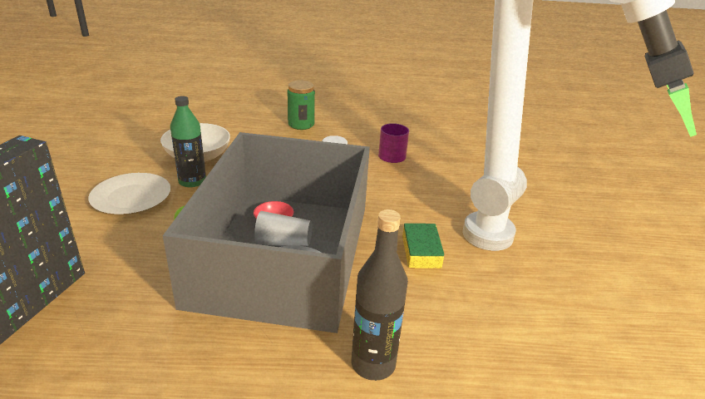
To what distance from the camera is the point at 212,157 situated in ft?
4.580

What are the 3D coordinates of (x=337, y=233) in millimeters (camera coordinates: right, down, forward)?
(-33, 75, 1187)

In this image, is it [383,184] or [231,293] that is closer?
[231,293]

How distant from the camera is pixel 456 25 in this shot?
2738 millimetres

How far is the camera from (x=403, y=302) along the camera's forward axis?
2.609 feet

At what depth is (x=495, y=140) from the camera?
1.061 metres

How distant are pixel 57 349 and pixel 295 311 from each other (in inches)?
15.65

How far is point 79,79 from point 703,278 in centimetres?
195.6

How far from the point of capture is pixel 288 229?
1.075 meters

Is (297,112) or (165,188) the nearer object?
(165,188)

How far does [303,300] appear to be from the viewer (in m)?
0.912

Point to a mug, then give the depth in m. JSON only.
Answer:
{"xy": [393, 144], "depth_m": 1.446}

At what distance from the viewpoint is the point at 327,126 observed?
5.415 ft

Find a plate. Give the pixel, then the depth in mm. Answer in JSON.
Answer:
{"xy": [129, 193], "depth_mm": 1277}

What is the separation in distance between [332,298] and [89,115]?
1.145 meters

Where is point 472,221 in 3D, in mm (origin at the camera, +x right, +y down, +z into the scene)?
(271, 50, 1196)

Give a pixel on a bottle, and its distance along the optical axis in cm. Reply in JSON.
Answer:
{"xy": [380, 304], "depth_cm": 77.1}

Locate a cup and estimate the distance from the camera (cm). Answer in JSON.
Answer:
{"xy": [282, 230], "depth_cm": 107.4}

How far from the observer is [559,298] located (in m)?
1.048

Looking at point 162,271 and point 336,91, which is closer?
point 162,271

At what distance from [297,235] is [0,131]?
1.031m
